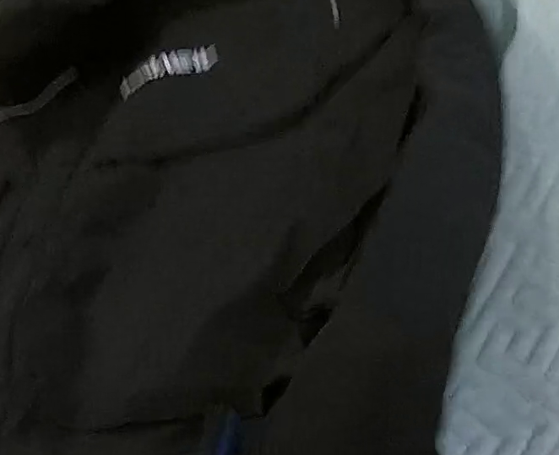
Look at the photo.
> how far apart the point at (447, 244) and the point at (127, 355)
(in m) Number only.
0.134
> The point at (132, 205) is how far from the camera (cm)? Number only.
24.9
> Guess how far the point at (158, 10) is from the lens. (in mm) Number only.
352
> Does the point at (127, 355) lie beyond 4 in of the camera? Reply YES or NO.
YES
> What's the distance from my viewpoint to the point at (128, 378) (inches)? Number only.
7.7
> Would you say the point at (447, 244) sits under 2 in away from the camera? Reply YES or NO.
NO
